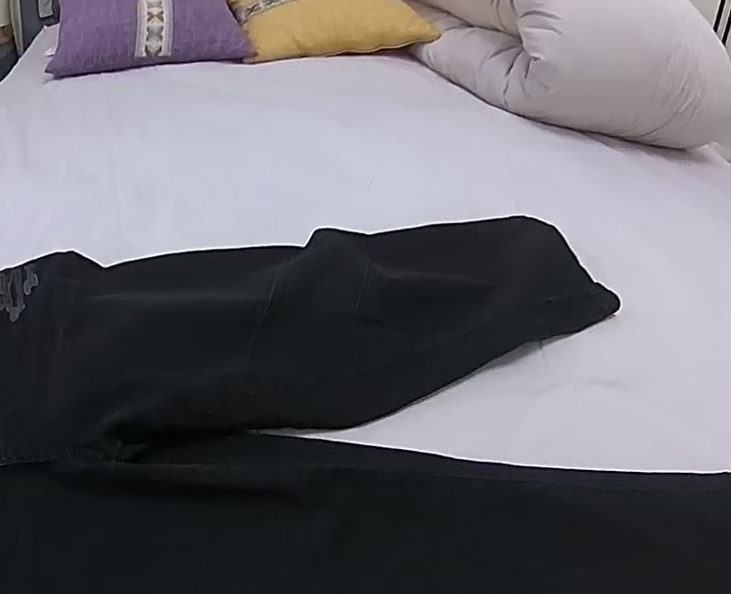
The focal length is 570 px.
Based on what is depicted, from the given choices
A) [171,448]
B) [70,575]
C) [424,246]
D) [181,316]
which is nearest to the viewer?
[70,575]

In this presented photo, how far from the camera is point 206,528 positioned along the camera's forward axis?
247 millimetres

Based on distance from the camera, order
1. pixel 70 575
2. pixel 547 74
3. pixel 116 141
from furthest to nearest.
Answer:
1. pixel 547 74
2. pixel 116 141
3. pixel 70 575

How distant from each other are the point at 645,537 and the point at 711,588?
0.060 meters

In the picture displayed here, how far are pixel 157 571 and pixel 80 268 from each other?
0.243 m

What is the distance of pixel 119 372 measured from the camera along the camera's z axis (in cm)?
29.9

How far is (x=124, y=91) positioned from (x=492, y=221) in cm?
62.8

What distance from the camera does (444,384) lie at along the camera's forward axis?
35.1cm

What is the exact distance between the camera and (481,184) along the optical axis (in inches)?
24.47

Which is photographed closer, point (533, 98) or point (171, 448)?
point (171, 448)

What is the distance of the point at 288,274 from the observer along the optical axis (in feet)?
1.366

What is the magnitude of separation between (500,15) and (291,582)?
1028 mm

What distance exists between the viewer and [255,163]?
1.921ft

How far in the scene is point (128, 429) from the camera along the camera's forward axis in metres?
0.271

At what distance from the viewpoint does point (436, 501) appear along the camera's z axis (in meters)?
0.282

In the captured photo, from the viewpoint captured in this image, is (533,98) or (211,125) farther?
(533,98)

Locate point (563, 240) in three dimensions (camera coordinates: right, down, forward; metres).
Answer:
(0.195, -0.064, 0.532)

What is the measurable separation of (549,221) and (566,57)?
46.3cm

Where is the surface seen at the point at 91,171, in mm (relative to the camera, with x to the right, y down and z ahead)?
(-287, -152, 555)

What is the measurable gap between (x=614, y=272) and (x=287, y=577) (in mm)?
430

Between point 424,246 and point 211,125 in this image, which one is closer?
point 424,246

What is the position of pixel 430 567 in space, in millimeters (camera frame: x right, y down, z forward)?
(36, 130, 252)

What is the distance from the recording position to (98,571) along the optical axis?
8.52 inches
